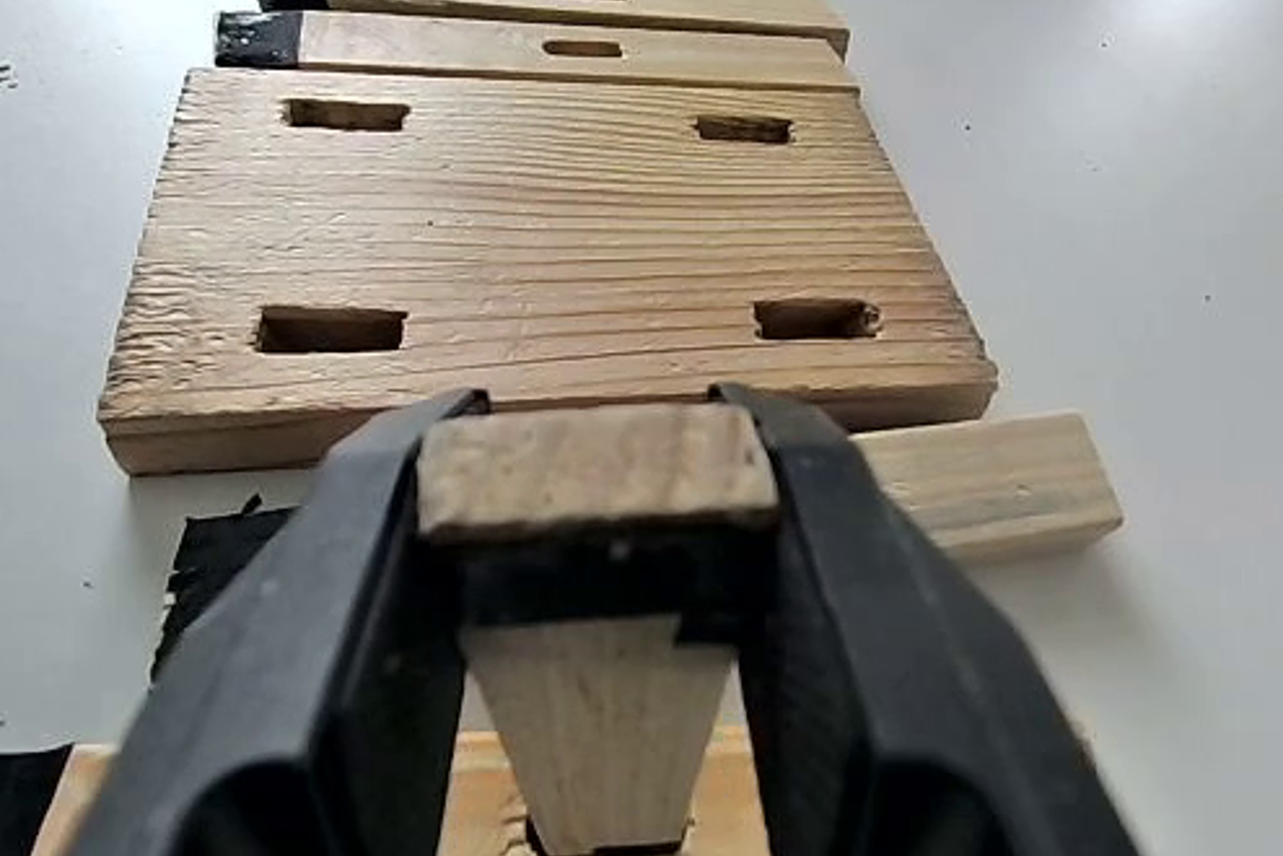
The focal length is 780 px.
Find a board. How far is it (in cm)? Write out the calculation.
Pixel: (366, 245)
Endpoints: (132, 275), (918, 225)
Size in the image = √((918 − 132)² + (275 − 225)²) = 788 px
Actual size ≈ 23.0 cm
Depth = focal length × actual size ÷ size in the image = 780 × 23.0 ÷ 788 = 22.8 cm
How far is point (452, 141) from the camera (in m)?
0.252
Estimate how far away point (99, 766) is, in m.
0.159
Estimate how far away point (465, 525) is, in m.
0.067
